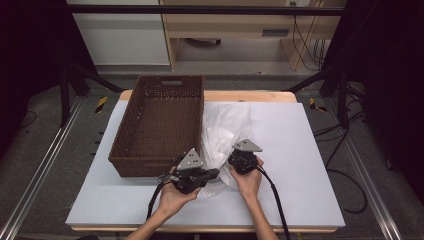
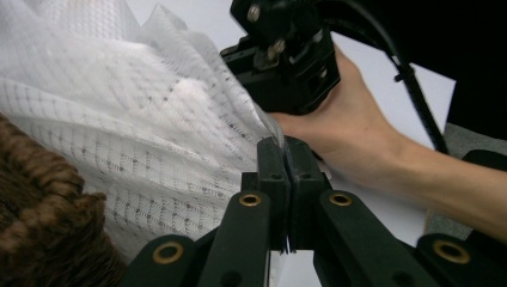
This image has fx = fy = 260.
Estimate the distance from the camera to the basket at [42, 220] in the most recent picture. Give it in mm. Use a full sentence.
In camera coordinates, the basket at [42, 220] in the most recent picture has a depth of 64 millimeters.
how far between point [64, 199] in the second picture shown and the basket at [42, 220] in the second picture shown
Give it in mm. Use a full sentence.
The segment joining point [64, 199] in the second picture shown and the basket at [42, 220] in the second picture shown has a length of 7 millimeters.
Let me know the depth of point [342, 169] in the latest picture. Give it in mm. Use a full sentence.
The depth at point [342, 169] in the latest picture is 189 millimeters.
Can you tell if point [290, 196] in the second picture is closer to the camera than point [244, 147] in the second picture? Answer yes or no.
Yes.
